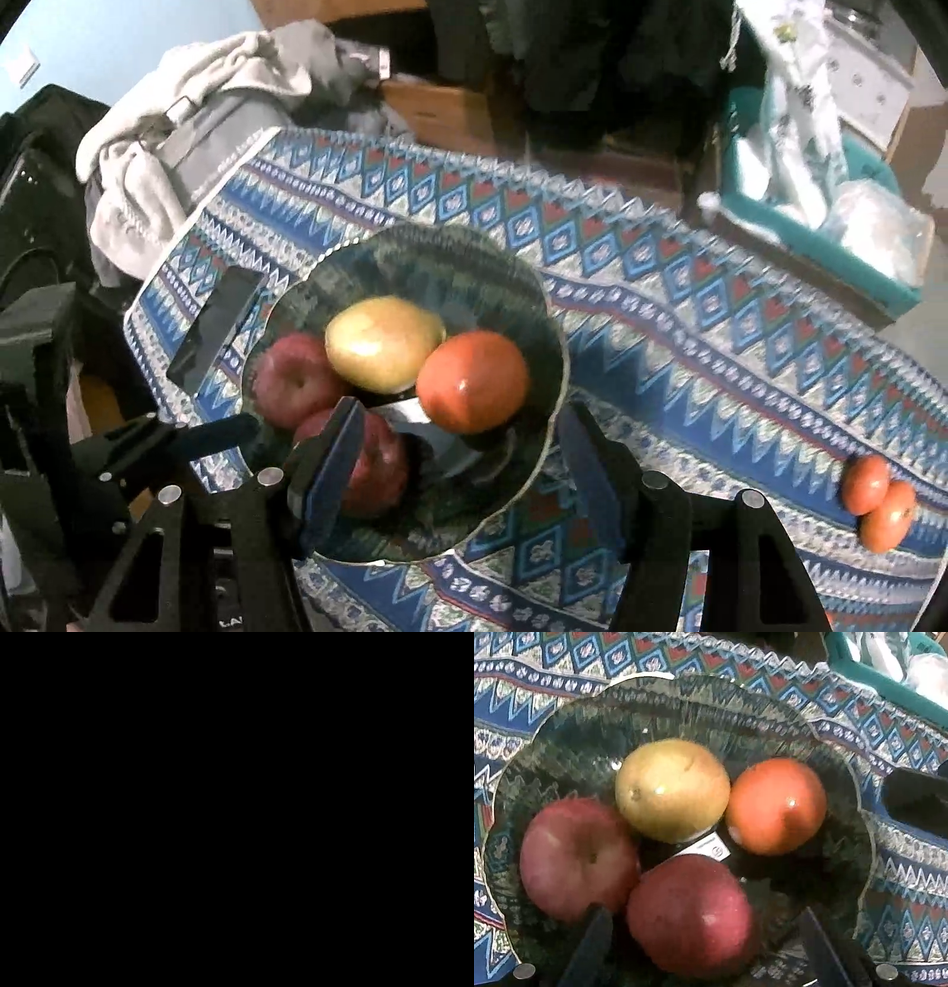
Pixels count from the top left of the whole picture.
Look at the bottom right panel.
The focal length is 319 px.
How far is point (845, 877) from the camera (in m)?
0.186
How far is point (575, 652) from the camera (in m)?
0.263
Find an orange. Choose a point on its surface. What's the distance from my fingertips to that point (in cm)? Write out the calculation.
Where the fingertips would meet: pixel (703, 906), depth ≈ 13.1 cm
Orange: pixel (776, 805), depth ≈ 17.9 cm
Ahead = object depth - fingertip depth = 17.9 - 13.1 = 4.8 cm
Right of the fingertips ≈ 4.2 cm
Down from the fingertips ≈ -4.5 cm
Straight-line distance = sqrt(ahead^2 + right^2 + down^2) = sqrt(4.8^2 + 4.2^2 + (-4.5)^2) = 7.8 cm
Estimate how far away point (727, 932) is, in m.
0.138
